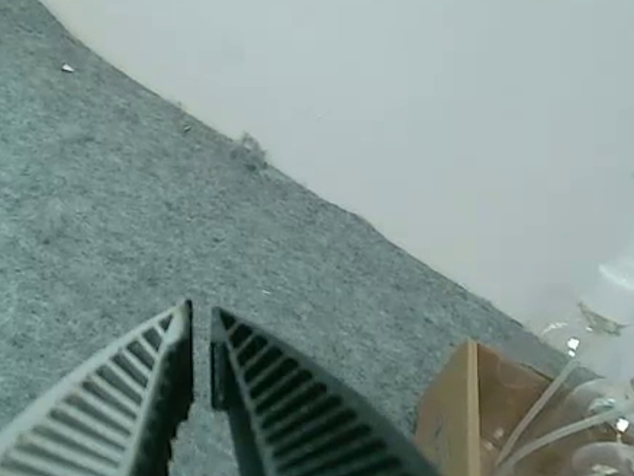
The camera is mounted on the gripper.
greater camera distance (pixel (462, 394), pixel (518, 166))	pixel (518, 166)
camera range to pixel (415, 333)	42 cm
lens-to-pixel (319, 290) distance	41 cm
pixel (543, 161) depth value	46 cm
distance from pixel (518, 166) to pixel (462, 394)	22 cm
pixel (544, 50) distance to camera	43 cm
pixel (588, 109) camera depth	43 cm
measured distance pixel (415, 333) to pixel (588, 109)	18 cm
